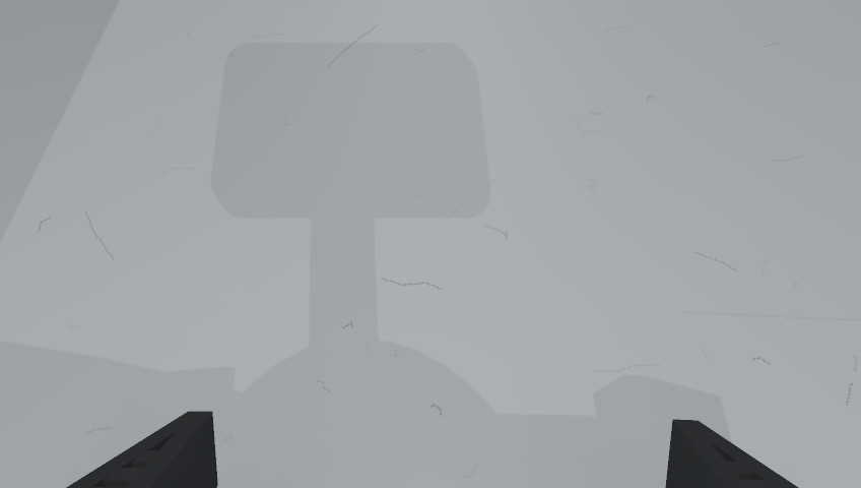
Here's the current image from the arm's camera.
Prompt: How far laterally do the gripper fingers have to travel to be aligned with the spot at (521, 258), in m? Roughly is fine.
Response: Right: 0.02 m.

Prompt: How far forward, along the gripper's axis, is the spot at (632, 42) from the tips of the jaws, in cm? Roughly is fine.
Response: Around 11 cm.

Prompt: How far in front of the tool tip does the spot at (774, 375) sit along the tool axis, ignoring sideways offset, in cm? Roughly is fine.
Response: Around 3 cm.

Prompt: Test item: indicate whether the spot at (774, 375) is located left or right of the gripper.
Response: Right.

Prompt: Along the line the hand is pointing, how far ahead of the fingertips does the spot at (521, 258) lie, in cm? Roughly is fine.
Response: Around 5 cm.

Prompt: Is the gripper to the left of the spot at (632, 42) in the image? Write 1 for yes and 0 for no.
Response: 1

